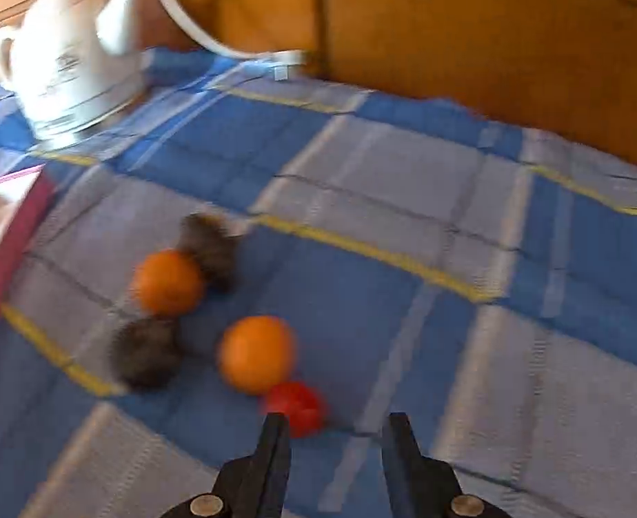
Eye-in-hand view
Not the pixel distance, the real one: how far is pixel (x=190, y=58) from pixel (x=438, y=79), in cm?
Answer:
31.8
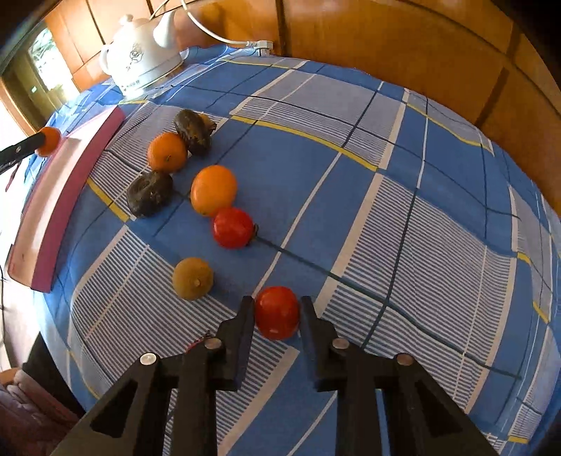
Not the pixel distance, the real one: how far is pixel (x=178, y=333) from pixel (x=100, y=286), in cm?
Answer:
9.2
